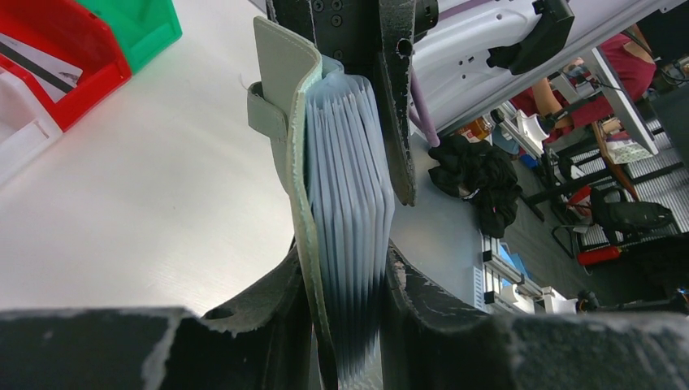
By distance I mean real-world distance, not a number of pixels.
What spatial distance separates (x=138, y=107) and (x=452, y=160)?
2.225 feet

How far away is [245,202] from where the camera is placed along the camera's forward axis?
1.716 ft

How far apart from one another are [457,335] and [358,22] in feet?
0.595

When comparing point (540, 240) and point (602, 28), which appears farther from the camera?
point (540, 240)

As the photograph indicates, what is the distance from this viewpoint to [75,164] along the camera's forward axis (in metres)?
0.400

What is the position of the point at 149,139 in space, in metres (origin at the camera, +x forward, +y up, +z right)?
(0.467, 0.076, -0.268)

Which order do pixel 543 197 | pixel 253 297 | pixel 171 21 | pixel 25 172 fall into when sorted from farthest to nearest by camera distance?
pixel 543 197 > pixel 171 21 > pixel 25 172 > pixel 253 297

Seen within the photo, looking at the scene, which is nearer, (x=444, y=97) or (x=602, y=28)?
(x=444, y=97)

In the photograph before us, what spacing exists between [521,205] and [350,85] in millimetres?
3828

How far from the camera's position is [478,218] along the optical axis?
95.7 cm

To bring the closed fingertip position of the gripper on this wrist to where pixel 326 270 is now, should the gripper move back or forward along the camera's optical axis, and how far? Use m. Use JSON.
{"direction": "back", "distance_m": 0.053}

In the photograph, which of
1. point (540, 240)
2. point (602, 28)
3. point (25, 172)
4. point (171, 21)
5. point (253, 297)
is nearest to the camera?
point (253, 297)

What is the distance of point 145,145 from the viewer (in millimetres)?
460

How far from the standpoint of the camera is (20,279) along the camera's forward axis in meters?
0.334

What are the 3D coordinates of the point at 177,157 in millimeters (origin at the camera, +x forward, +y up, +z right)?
(482, 54, -238)

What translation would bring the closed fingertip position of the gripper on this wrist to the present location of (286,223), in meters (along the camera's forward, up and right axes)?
(0.408, -0.024, -0.099)

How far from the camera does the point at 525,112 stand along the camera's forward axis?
1.527 meters

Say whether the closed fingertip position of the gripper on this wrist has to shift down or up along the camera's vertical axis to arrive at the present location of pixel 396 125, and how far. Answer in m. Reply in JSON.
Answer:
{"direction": "up", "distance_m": 0.053}

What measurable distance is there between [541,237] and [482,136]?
10.025ft

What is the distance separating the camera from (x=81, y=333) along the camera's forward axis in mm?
33

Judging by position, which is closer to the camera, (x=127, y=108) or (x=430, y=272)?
(x=127, y=108)

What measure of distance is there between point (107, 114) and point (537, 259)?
3.538m

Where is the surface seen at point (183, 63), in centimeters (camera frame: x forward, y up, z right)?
(54.7, 20.7, -26.2)

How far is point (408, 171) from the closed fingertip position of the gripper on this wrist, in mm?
46

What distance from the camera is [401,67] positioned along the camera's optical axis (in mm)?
178

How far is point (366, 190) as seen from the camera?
95 millimetres

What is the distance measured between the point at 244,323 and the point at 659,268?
16.875 ft
